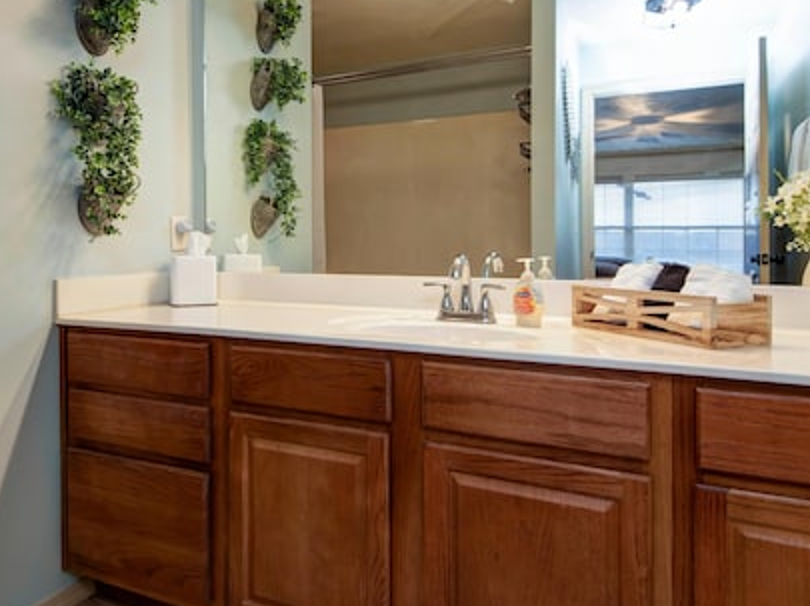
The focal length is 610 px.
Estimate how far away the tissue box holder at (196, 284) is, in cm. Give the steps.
Opposite edges: (193, 255), (193, 306)
Actual size ≈ 16.6 cm
Apparent size = 306 - 255 = 51 px
Distance = focal length × actual size / apparent size = 610 × 16.6 / 51 = 198.5 cm
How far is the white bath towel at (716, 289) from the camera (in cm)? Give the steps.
Opposite edges: (680, 291), (754, 291)
Actual size ≈ 16.0 cm
Apparent size = 754 - 680 = 74 px
Distance = focal length × actual size / apparent size = 610 × 16.0 / 74 = 131.9 cm
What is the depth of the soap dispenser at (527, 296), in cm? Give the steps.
Opposite edges: (523, 258), (530, 328)
Actual size ≈ 17.6 cm
Apparent size = √((530 - 523)² + (328 - 258)²) = 70 px
Distance = focal length × actual size / apparent size = 610 × 17.6 / 70 = 153.4 cm
